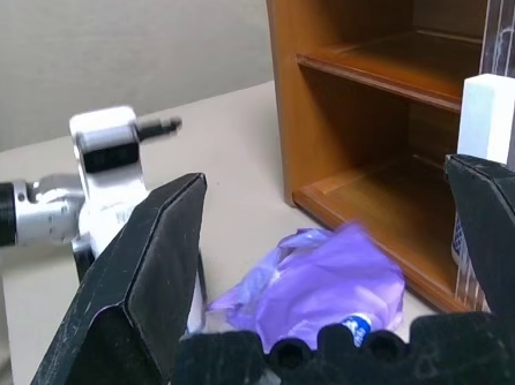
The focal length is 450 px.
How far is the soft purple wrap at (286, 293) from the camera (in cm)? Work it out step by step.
Real size ≈ 12.1 cm
Opposite edges: (221, 309), (397, 266)
Size in the image = √((397 − 221)² + (309 − 266)²) = 181 px
Distance from the camera = focal length × real size ÷ size in the image = 450 × 12.1 ÷ 181 = 30.1 cm
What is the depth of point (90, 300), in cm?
6.7
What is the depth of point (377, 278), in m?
0.293
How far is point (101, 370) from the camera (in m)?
0.065
